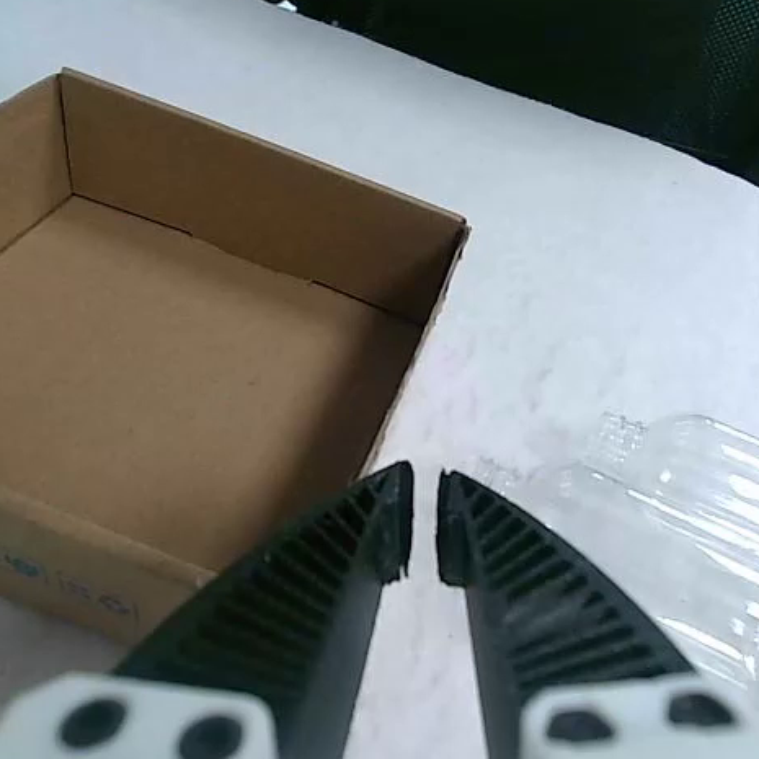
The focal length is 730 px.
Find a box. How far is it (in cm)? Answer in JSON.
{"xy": [261, 155], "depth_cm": 27.2}
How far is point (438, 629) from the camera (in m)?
0.223
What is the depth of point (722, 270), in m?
0.393
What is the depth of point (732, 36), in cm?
56.2
